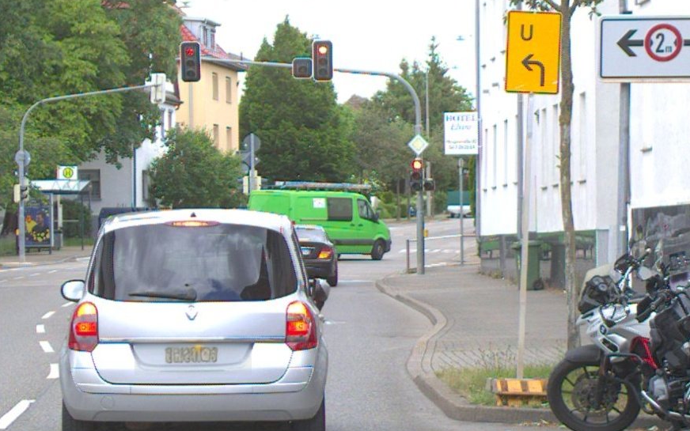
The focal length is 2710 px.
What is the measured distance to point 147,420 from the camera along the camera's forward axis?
52.7ft

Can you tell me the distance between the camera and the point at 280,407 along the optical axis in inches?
630

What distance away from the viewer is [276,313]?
16227mm

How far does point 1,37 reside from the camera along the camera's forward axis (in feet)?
238

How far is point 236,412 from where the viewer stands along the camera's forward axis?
15974 mm

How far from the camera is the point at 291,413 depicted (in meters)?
16.1

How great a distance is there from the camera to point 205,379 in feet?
52.5
